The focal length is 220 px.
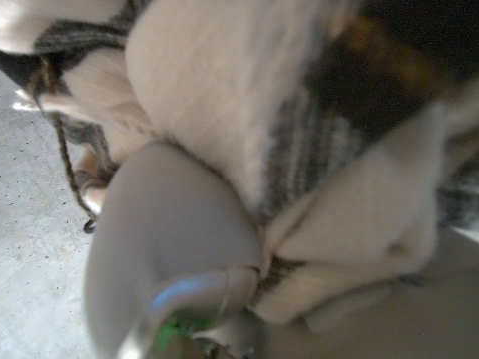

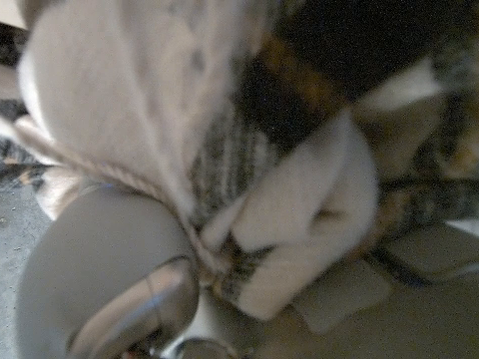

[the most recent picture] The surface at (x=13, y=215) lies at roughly 54.8 centimeters from the camera.
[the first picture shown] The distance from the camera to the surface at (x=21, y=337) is 64.1 centimeters.
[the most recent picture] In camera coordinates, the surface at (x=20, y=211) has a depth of 55.8 centimeters.
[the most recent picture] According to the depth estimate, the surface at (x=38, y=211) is 58.3 centimeters from the camera.
